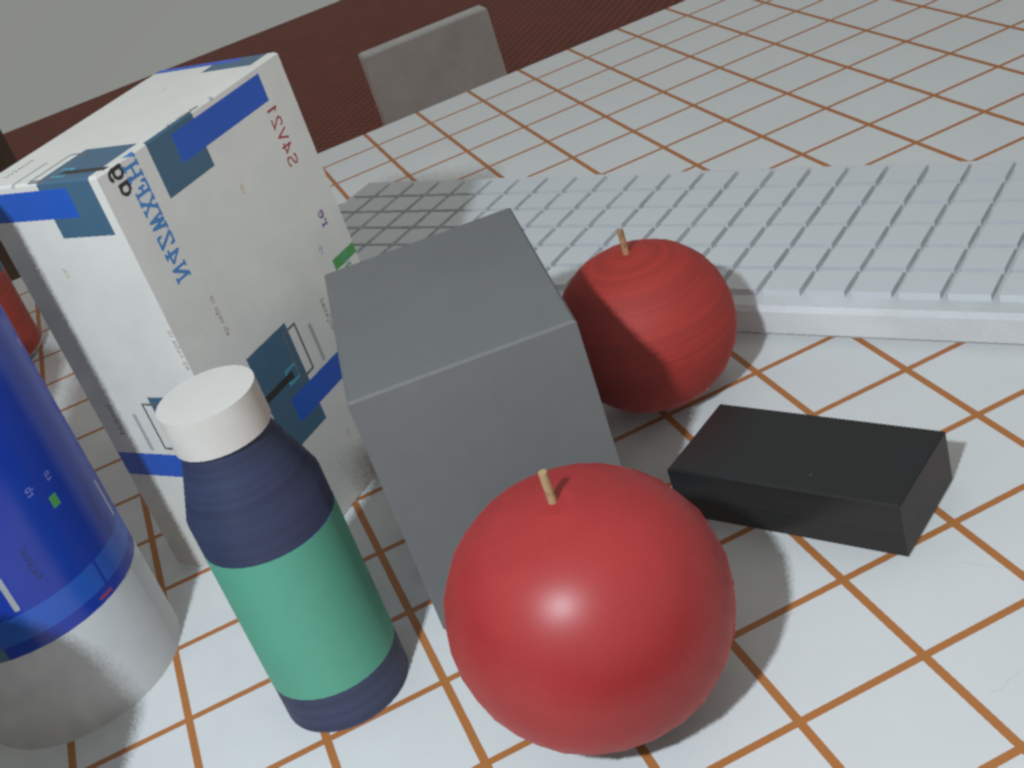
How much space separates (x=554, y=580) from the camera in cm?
33.0

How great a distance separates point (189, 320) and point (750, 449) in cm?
19.6

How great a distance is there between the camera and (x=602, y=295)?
477 mm

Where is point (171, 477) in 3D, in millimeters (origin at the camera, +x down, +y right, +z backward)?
(35, -128, -485)

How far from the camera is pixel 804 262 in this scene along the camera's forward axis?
0.541 metres

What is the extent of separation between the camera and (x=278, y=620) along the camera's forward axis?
0.386 meters

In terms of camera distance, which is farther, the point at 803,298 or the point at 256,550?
the point at 803,298

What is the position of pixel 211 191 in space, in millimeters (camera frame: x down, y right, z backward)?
(-67, -105, -448)

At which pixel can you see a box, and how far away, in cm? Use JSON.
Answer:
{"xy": [462, 379], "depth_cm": 39.3}

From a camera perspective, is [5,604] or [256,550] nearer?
[256,550]

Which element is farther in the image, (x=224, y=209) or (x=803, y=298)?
(x=803, y=298)

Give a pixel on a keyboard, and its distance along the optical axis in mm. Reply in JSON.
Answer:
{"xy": [769, 238], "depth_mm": 568}

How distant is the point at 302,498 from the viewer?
1.231 feet

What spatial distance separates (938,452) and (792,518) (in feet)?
0.166

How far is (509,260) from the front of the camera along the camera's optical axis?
441 millimetres

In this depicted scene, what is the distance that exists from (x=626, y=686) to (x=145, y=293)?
0.689 ft

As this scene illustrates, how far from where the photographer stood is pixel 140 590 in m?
0.455

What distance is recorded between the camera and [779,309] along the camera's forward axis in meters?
0.523

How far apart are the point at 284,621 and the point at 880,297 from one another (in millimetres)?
265
